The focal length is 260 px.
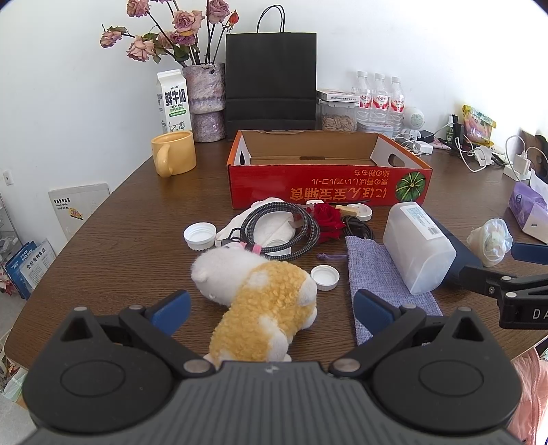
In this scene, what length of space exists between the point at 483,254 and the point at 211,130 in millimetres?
721

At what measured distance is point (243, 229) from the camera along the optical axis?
30.0cm

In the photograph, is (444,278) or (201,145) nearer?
(444,278)

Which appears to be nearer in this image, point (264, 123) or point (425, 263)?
point (425, 263)

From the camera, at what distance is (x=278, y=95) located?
2.122 feet

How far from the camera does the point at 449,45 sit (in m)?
0.587

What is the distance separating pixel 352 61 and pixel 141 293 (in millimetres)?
843

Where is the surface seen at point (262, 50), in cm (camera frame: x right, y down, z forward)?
(-2.9, -48.7, 57.8)

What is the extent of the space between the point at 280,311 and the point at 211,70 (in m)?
0.668

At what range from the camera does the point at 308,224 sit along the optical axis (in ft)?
0.952

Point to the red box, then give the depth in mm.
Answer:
(325, 185), 365 mm

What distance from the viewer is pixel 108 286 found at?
25.0 cm

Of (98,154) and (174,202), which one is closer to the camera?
(174,202)

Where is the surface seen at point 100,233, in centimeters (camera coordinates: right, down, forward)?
(-27.3, 0.7, 34.1)

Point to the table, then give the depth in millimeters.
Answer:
(120, 223), 364 millimeters

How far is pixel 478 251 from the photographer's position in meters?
0.255

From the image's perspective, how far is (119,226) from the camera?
355 millimetres

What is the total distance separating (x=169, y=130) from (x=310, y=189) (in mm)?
477

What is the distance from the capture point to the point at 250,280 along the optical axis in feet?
0.640
